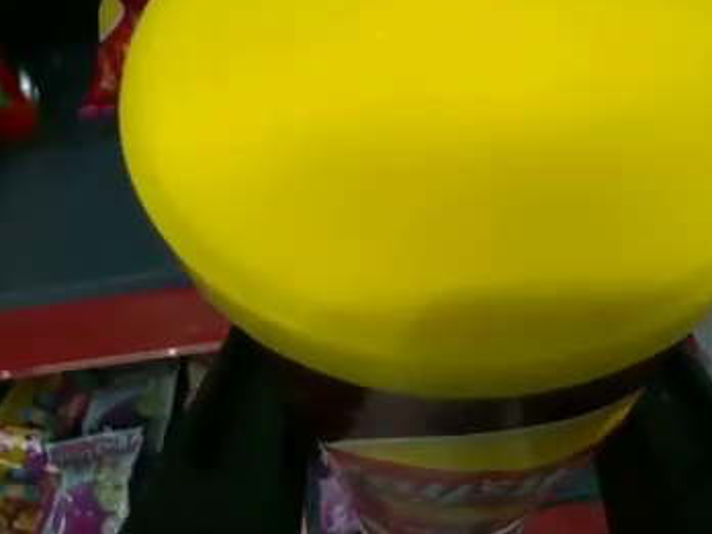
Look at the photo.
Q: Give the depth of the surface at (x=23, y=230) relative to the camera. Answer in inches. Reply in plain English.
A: The depth of the surface at (x=23, y=230) is 16.5 in.
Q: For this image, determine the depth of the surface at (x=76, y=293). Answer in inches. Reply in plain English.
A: The estimated depth of the surface at (x=76, y=293) from the camera is 14.6 in.
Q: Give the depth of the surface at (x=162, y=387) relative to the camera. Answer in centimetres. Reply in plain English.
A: Along the camera's viewing axis, the surface at (x=162, y=387) is 81.1 cm out.
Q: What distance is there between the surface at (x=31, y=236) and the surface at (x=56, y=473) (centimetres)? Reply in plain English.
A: The Euclidean distance from the surface at (x=31, y=236) to the surface at (x=56, y=473) measures 43.3 cm.
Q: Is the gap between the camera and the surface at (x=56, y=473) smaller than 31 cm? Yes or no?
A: No
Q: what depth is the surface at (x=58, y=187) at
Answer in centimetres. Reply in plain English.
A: From the viewpoint of this photo, the surface at (x=58, y=187) is 44.6 cm away.
